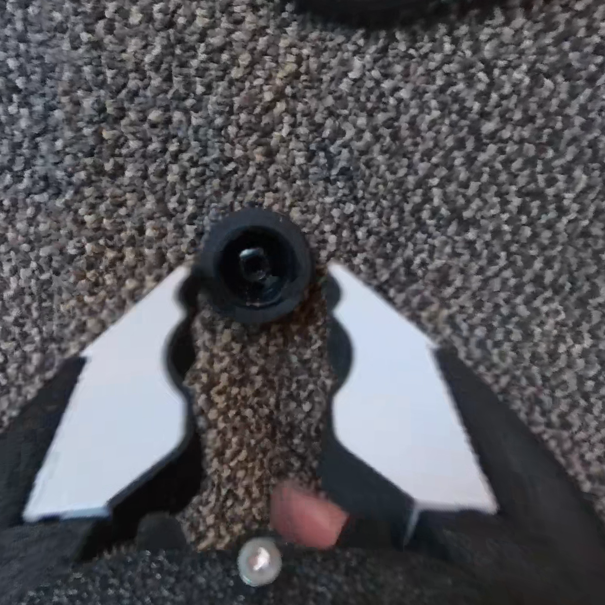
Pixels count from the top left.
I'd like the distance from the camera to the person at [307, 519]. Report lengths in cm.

Close to 18.1 centimeters.

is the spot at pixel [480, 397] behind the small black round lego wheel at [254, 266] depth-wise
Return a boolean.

false

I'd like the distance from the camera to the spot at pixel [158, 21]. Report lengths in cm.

13.1 centimeters or so.

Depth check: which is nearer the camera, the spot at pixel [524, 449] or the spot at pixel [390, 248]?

I'd say the spot at pixel [524, 449].

